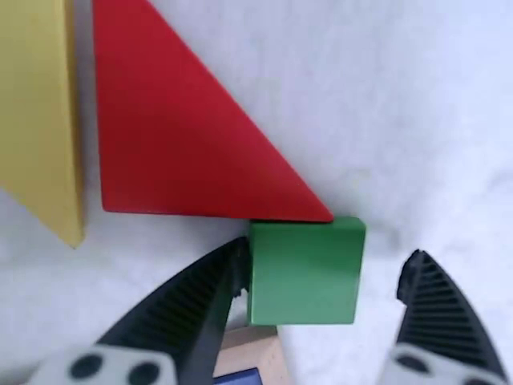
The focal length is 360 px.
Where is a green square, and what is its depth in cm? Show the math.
Position in the image: (305, 273)
Endpoints: (252, 271), (360, 271)
Apparent span = 360 − 252 = 108 px
True span ≈ 3.5 cm
Depth = focal length × true span / apparent span = 360 × 3.5 / 108 = 11.7 cm
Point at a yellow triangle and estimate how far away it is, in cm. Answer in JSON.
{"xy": [41, 112], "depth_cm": 9.9}
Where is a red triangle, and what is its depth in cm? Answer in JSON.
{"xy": [168, 136], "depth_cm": 10.6}
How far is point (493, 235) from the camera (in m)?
0.13
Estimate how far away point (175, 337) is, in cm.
8.9
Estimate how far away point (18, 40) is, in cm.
9.4
